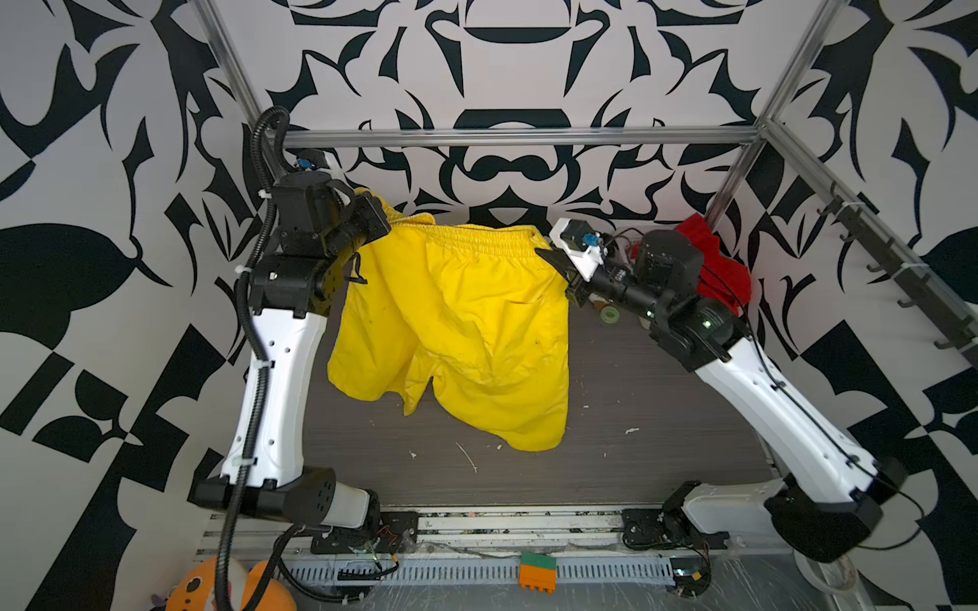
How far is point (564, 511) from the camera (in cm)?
78.5
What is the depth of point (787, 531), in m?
0.45
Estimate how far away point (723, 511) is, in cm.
57.1
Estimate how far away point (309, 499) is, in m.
0.43
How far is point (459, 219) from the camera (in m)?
1.17
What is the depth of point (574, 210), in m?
1.16
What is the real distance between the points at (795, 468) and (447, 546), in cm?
60.0
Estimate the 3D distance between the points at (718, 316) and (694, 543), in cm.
48.2
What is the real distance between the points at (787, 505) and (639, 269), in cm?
32.9
